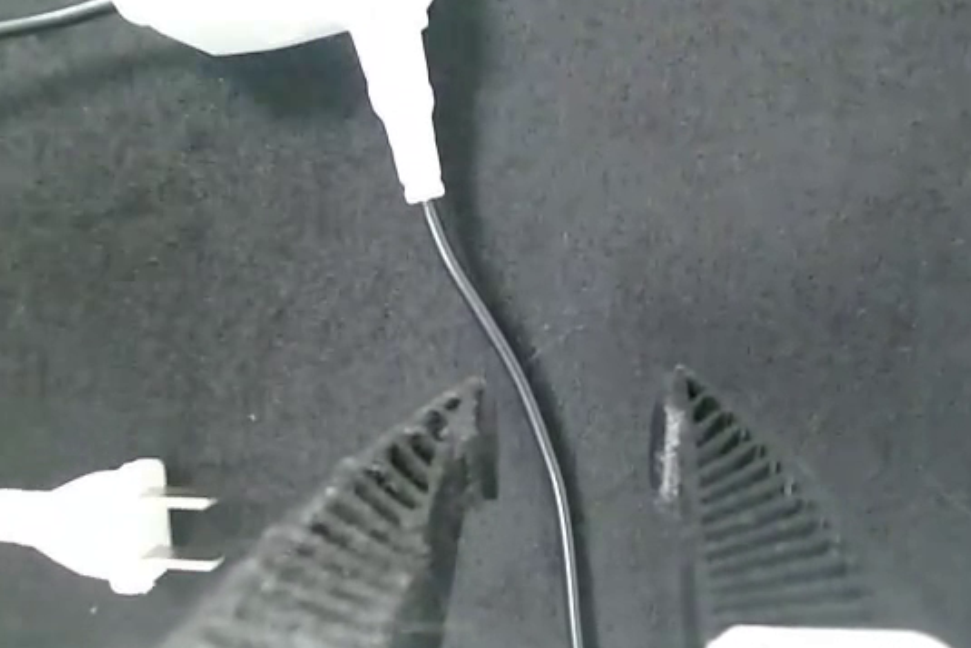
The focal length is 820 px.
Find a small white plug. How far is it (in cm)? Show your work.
Location: (104, 523)
Edges: (93, 473), (118, 592)
Size in pixels = sqrt((118 - 93)^2 + (592 - 473)^2) = 122 px
True size: about 2.4 cm
Distance = focal length * true size / size in pixels = 820 * 2.4 / 122 = 16.1 cm
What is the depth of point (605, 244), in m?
0.168
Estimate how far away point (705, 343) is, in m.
0.167
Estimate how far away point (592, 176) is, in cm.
16.8
